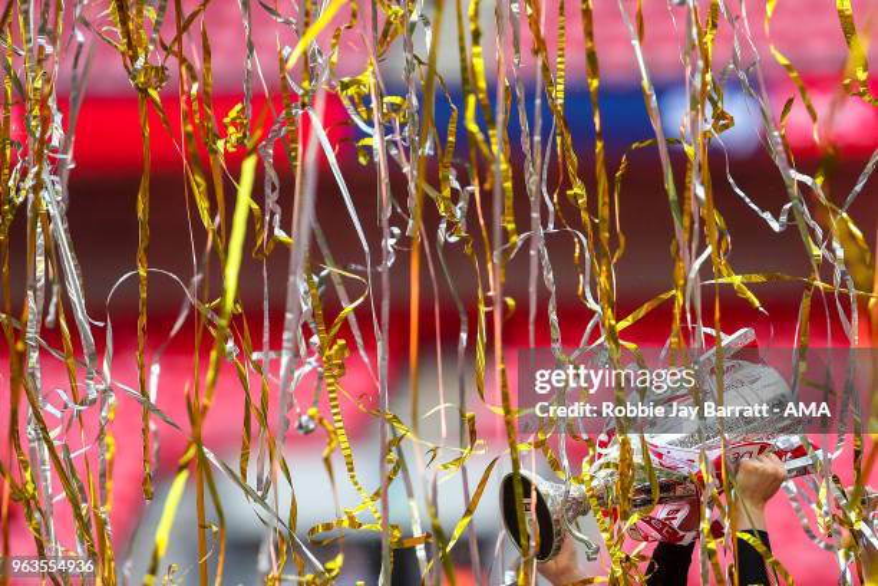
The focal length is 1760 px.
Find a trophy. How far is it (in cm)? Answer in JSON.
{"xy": [666, 466], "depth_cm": 238.9}
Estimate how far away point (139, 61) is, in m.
1.854
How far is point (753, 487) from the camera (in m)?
2.625
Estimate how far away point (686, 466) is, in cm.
236.7
